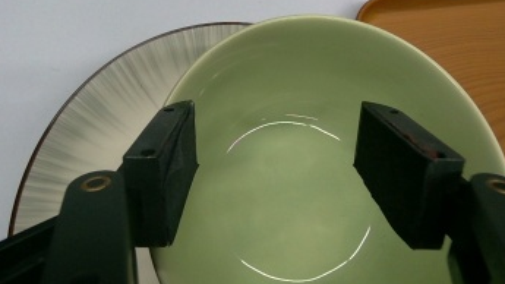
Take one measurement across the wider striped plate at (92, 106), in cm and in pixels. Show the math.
Real span ≈ 11.0 cm
Edges: (10, 224), (190, 26)
Span in pixels = √((190 - 10)² + (224 - 26)²) = 268 px
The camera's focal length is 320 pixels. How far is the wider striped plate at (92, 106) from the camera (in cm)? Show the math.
Depth = focal length × real span / span in pixels = 320 × 11.0 / 268 = 13.1 cm
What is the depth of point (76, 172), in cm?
13.8
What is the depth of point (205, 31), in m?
0.159
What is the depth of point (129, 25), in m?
0.185
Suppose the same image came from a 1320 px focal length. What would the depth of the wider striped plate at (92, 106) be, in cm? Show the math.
Depth = focal length × real span / span in pixels = 1320 × 11.0 / 268 = 54.2 cm
